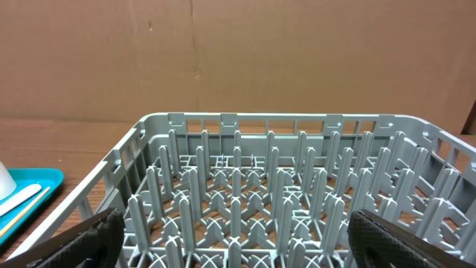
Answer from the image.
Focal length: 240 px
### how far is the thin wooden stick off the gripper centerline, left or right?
Left 12 inches.

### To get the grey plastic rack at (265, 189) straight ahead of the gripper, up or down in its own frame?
Down.

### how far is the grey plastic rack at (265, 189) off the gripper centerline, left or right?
Right 2 inches.

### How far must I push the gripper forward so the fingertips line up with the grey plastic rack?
Approx. 10 inches.

